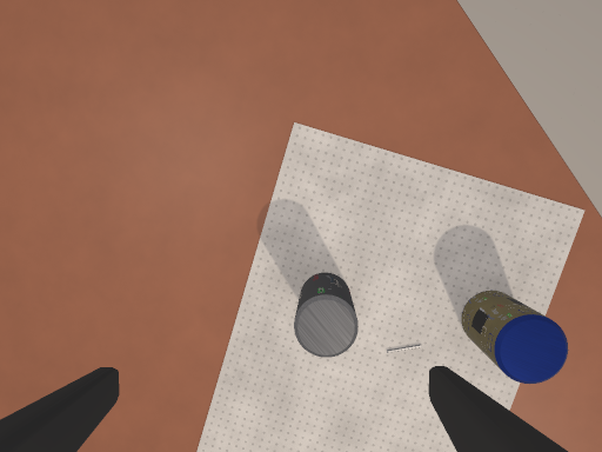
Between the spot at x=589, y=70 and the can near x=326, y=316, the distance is 121 cm.
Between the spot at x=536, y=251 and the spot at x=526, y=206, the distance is 6 cm.
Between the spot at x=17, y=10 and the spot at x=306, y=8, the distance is 37 cm.
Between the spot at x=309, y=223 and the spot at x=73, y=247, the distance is 32 cm.
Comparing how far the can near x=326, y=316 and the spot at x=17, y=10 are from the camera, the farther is the spot at x=17, y=10.
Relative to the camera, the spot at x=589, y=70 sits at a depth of 116 cm.
